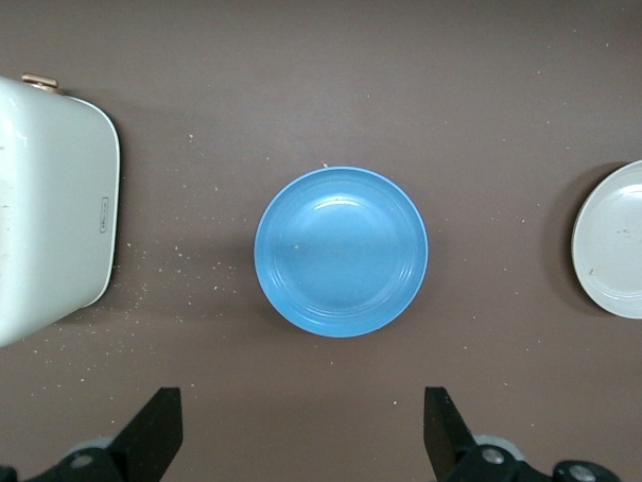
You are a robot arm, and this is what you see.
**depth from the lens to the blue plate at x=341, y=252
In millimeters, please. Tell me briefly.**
Looks like 486 millimeters.

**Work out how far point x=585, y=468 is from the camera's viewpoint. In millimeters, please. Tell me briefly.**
I'd estimate 94 millimeters.

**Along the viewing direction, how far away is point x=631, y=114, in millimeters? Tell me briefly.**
Somewhere near 481 millimeters.

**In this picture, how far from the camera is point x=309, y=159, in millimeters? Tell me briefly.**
I'd estimate 475 millimeters.

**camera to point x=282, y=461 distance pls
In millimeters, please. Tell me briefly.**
529 millimeters from the camera.

